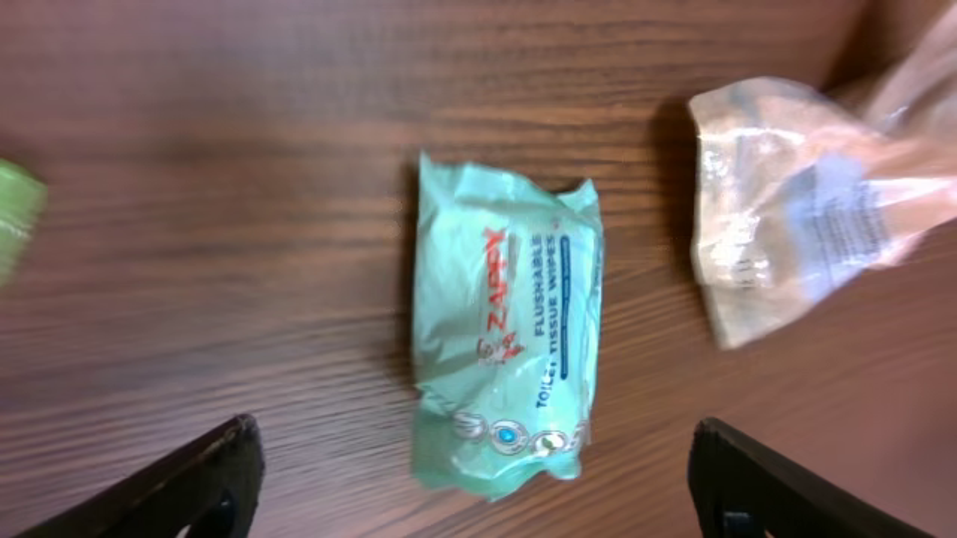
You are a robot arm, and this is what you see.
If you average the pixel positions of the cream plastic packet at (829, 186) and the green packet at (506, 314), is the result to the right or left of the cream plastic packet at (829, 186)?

left

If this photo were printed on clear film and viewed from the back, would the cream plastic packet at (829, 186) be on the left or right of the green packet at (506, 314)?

left

